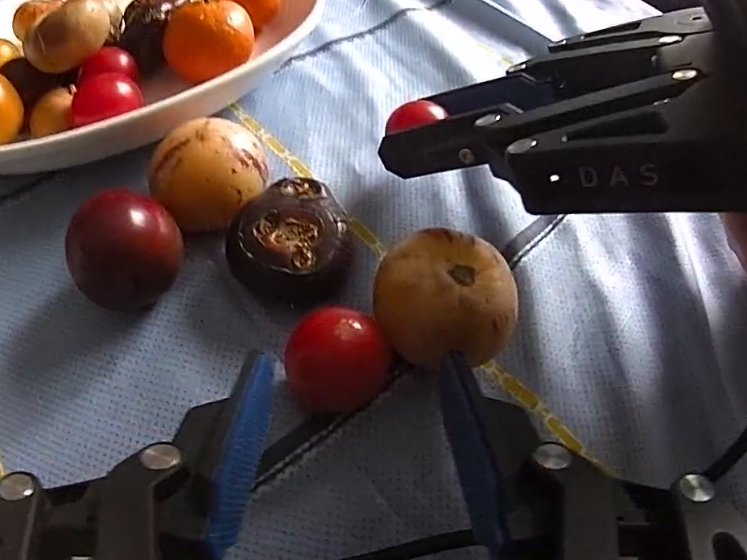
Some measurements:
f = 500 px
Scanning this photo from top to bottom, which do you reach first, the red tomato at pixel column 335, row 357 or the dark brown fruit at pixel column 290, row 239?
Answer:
the dark brown fruit
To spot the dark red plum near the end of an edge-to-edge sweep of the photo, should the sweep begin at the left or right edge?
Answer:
right
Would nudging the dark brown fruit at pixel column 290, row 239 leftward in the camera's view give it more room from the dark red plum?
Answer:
no
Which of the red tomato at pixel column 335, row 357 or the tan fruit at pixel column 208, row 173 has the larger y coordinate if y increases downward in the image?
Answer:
the red tomato
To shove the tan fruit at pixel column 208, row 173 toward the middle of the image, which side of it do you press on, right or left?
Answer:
left
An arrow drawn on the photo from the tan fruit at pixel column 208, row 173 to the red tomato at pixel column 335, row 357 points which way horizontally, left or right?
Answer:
right
